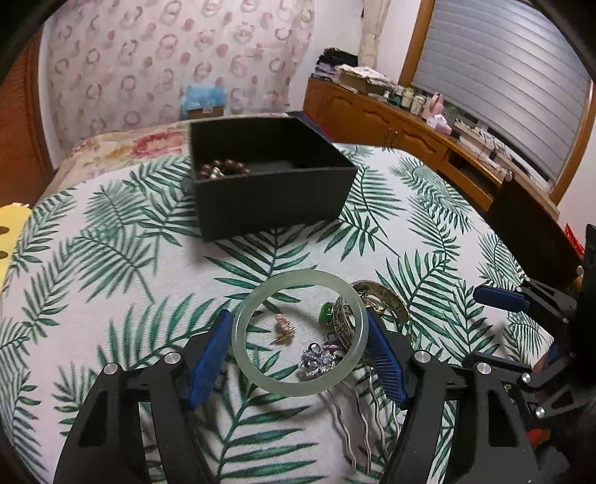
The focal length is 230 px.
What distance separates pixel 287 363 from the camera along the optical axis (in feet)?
0.404

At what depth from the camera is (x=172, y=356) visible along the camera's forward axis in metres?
0.072

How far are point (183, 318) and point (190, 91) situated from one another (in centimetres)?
203.5

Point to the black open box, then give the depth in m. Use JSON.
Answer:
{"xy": [271, 201], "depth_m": 0.165}

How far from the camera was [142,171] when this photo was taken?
0.215 meters

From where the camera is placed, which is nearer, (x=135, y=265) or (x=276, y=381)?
(x=276, y=381)

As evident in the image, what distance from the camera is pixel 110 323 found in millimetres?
110

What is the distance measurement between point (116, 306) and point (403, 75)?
2169 millimetres

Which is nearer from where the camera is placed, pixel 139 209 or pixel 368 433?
pixel 368 433

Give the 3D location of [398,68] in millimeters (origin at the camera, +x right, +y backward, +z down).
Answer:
(847, -1327, -1578)

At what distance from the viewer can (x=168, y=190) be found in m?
0.201

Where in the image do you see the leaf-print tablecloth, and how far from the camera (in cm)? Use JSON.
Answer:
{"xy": [111, 261], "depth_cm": 13.8}

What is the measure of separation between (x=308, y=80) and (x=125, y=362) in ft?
7.954

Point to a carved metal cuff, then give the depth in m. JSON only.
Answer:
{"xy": [344, 324], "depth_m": 0.126}

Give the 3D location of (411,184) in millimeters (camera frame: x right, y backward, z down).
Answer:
(173, -309, -106)

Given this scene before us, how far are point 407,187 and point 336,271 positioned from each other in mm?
213

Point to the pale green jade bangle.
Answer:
[300, 333]

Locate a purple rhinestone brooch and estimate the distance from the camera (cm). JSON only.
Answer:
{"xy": [320, 359], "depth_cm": 12.0}

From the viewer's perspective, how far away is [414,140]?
113.8 cm

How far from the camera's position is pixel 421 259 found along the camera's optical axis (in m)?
0.203

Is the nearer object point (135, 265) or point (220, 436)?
point (220, 436)

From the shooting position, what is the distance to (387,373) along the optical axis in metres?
0.077

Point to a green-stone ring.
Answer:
[326, 312]
